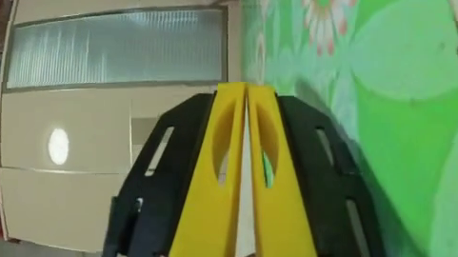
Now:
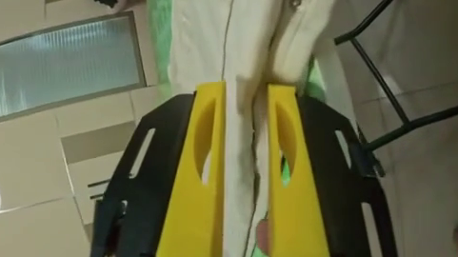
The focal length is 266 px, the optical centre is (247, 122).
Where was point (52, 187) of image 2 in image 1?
[113, 162]
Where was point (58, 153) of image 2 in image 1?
[127, 132]
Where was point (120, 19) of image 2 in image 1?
[213, 11]
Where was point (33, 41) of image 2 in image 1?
[123, 18]
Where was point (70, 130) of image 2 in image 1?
[142, 113]
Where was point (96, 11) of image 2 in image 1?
[190, 0]
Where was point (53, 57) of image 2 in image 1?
[141, 38]
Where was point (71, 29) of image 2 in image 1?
[163, 13]
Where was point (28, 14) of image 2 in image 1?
out of view
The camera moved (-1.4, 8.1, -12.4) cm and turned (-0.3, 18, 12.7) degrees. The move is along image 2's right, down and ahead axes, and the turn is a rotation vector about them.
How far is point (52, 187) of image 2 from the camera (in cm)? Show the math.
In image 1: (113, 162)
Lens distortion: too large to triangulate
Depth by eye ≈ 141.1 cm
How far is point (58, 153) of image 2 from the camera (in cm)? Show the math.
In image 1: (127, 132)
Lens distortion: too large to triangulate
Depth by eye ≈ 145.1 cm
